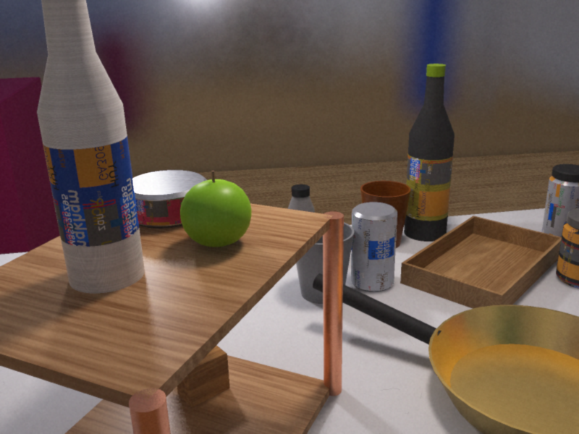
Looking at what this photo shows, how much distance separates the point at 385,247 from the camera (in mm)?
851

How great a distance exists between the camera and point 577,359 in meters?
0.709

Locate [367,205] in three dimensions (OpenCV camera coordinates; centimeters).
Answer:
(11.6, -1.7, 87.5)

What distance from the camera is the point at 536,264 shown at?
0.879m

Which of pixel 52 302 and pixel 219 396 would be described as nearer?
pixel 52 302

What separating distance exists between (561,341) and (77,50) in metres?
0.636

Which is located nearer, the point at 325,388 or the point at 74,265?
the point at 74,265

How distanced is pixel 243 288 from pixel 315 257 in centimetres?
36.4

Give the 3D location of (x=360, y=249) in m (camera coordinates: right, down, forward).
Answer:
(0.104, 0.047, 0.858)

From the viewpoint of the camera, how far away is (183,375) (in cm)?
37.0

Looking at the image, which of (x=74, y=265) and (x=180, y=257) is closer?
(x=74, y=265)

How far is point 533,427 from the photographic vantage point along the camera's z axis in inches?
23.81

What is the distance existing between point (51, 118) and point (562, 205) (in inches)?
31.98

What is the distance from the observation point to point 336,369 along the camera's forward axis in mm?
651

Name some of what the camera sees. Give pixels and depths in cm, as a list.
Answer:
- block (206, 378): 63.7 cm
- can (373, 246): 84.8 cm
- jar (561, 197): 94.4 cm
- tray (481, 262): 95.3 cm

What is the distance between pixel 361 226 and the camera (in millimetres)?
845

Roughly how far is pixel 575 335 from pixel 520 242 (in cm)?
31.1

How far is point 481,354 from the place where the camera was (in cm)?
72.3
